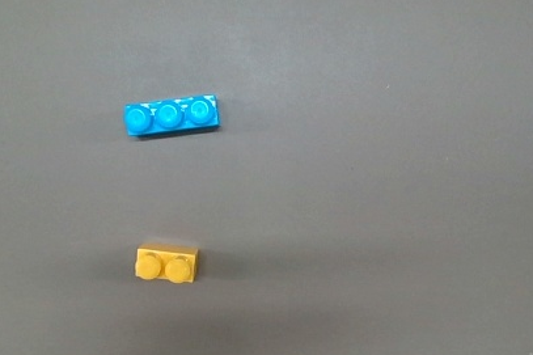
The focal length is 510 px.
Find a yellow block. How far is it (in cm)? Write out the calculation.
Location: (169, 262)
Opposite edges: (137, 260), (195, 265)
Apparent span = √((195 − 137)² + (265 − 260)²) = 58 px
Physical span ≈ 6.2 cm
Depth = focal length × physical span ÷ apparent span = 510 × 6.2 ÷ 58 = 54.5 cm
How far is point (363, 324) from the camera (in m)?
0.596
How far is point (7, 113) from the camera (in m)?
0.553
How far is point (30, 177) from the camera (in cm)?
56.5
